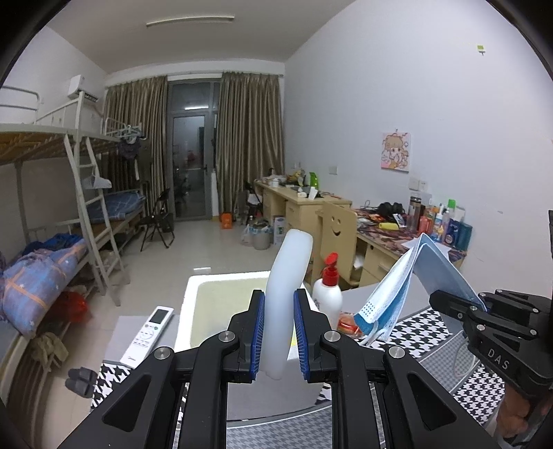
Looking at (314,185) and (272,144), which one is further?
(272,144)

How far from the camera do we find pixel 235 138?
330.0 centimetres

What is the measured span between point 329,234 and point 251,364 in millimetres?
1316

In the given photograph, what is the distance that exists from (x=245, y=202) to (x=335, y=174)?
1.57 m

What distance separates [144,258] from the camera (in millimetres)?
2233

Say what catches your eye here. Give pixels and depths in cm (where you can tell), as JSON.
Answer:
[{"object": "white foam strip", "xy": [287, 287], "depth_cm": 13.2}, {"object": "remote control", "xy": [147, 337], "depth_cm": 34.1}, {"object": "white pump bottle", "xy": [328, 294], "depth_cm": 33.3}, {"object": "tabletop", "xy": [446, 328]}]

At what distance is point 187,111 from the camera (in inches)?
118.87

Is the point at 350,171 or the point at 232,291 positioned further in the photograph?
the point at 350,171

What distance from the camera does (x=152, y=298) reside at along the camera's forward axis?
5.176 ft

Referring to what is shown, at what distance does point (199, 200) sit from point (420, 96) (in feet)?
11.88

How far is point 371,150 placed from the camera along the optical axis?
161.7cm

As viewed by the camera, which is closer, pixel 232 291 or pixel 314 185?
pixel 232 291

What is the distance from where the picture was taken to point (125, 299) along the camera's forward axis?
1498 millimetres

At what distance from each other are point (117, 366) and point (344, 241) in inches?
46.28

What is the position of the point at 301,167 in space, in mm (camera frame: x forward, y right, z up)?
(3027, 346, 1084)

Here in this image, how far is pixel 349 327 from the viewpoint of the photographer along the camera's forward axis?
16.17 inches

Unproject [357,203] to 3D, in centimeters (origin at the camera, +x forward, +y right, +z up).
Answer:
(191.3, 75.1, 35.6)

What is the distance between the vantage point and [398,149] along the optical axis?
1311 millimetres
